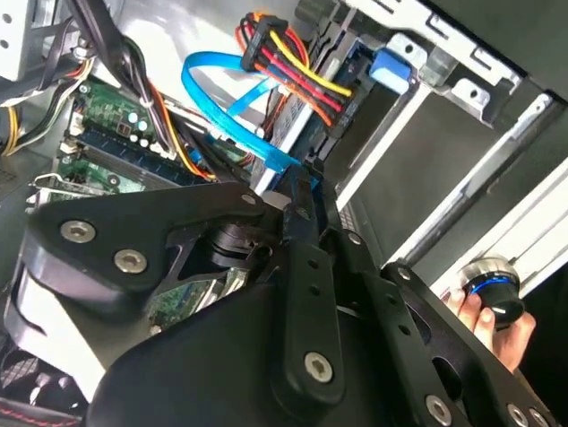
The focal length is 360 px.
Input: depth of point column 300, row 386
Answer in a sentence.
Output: The photo places point column 300, row 386 at a depth of 5.8 centimeters.
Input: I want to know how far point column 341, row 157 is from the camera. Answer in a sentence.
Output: Point column 341, row 157 lies at roughly 17.5 centimeters from the camera.
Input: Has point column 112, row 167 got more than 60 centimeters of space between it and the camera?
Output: No
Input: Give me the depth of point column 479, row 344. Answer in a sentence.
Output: The z-distance from the camera to point column 479, row 344 is 9.7 centimeters.
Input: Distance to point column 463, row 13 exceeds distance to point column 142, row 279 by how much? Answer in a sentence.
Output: In this image, point column 463, row 13 is behind point column 142, row 279 by roughly 5.6 centimeters.
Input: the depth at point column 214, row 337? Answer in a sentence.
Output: Along the camera's viewing axis, point column 214, row 337 is 6.7 centimeters out.
